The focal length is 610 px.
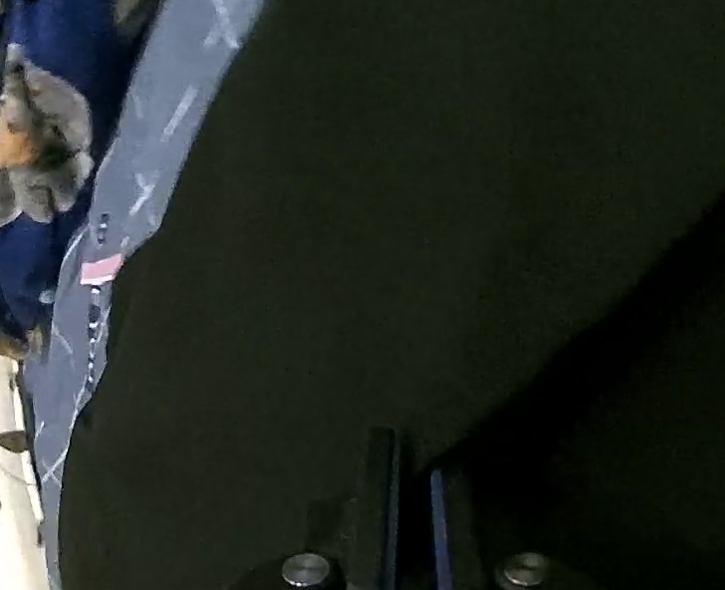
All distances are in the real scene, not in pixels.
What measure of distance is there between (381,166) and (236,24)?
0.558 ft

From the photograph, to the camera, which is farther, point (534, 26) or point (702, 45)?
point (534, 26)

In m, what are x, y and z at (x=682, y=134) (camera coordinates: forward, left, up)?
(0.089, -0.053, 0.027)

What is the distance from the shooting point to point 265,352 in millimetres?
190

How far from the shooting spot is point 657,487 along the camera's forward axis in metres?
0.088

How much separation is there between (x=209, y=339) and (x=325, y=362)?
0.072 m

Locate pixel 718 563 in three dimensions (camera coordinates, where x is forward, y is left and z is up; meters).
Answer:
(0.079, -0.055, -0.043)

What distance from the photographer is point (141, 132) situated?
38.5 cm

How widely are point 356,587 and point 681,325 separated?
64mm

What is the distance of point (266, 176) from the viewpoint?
20.0cm

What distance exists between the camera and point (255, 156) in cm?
20.6

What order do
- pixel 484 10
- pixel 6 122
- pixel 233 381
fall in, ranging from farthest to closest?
pixel 6 122 → pixel 233 381 → pixel 484 10

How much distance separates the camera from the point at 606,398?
0.098 meters

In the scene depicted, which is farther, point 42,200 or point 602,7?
point 42,200

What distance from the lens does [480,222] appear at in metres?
0.124

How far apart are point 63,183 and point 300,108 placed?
1.200 ft

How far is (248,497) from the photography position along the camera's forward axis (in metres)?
0.191

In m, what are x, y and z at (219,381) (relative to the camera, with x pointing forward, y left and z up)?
(0.211, 0.050, -0.030)

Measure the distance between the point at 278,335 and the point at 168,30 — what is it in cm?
28.1

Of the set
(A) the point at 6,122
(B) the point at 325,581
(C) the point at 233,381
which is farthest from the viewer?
(A) the point at 6,122

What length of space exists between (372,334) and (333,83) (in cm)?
7.7

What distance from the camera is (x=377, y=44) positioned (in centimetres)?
16.0
